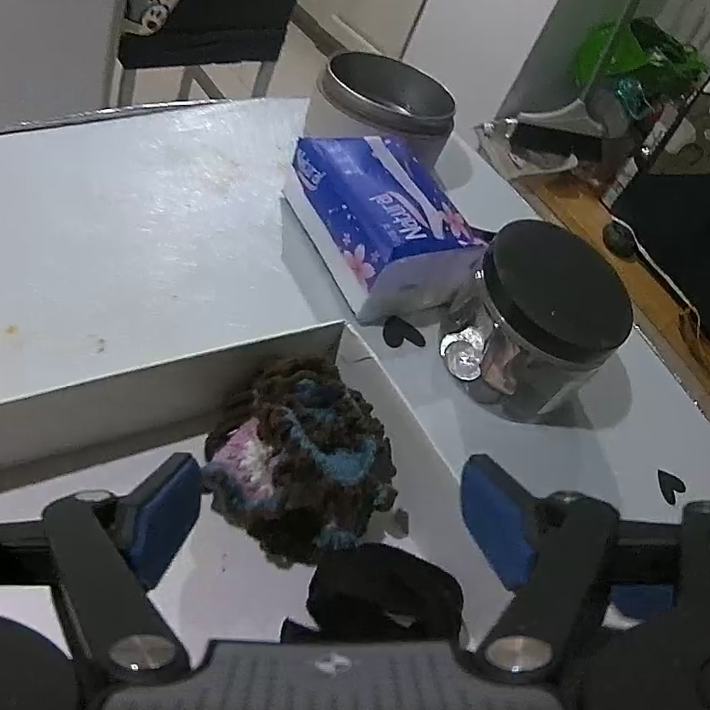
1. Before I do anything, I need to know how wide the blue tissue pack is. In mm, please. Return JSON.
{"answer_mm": 88}
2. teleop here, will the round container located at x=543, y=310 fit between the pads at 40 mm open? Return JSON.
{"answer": false}
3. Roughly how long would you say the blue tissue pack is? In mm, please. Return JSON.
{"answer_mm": 126}
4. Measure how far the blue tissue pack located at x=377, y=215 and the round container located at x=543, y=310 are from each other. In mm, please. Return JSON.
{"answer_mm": 111}
